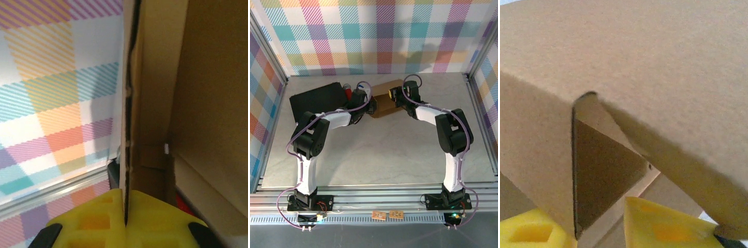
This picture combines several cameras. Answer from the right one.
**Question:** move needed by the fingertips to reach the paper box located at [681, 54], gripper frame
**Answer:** 2.0 cm to the right, then 6.1 cm up, then 0.7 cm back

